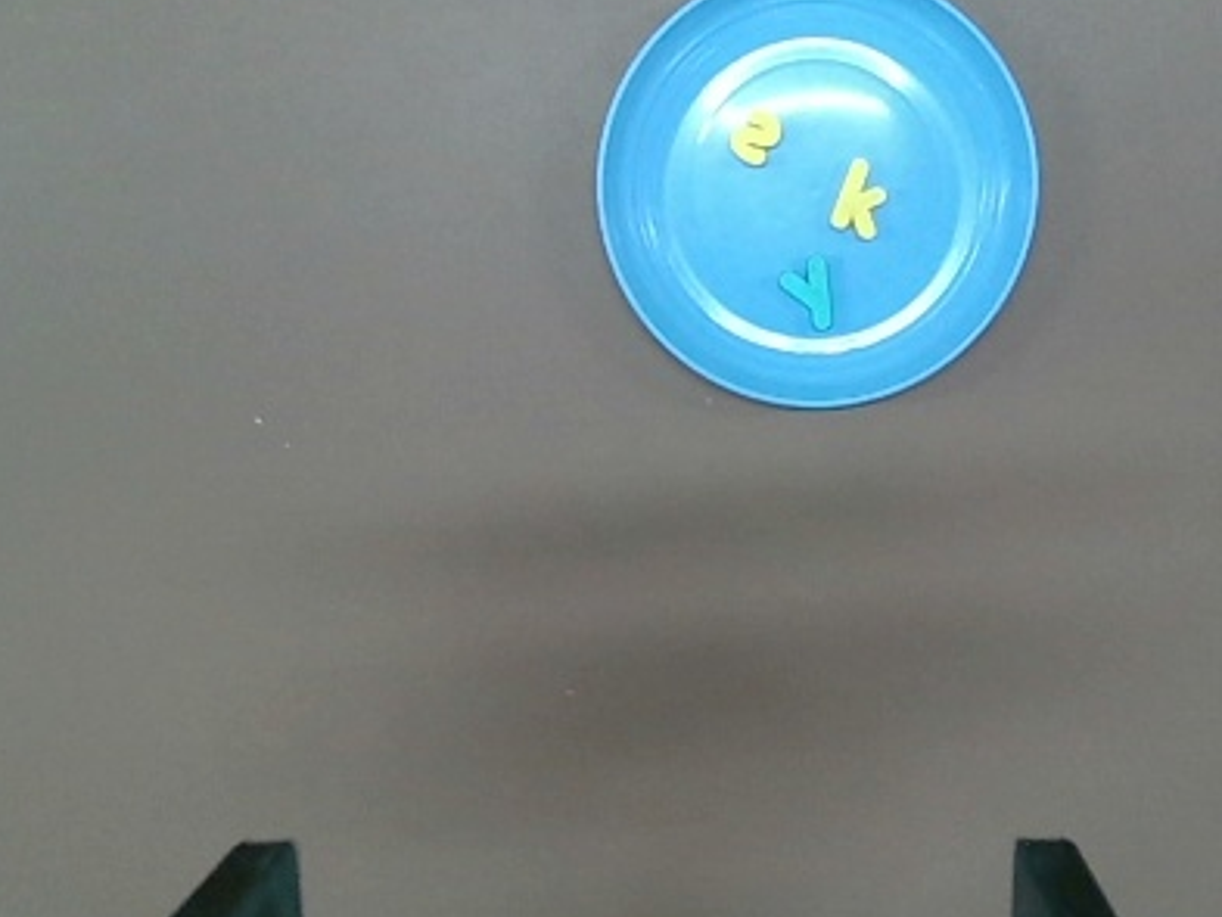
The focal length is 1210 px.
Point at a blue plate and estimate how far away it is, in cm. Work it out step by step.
Position in the image: (822, 156)
Opposite edges: (598, 183), (1036, 183)
Span in pixels = 1036 - 598 = 438 px
Physical span: about 19.7 cm
Distance from the camera = focal length * physical span / span in pixels = 1210 * 19.7 / 438 = 54.4 cm
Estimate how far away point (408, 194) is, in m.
0.565
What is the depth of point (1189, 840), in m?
0.614
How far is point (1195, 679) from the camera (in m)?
0.601
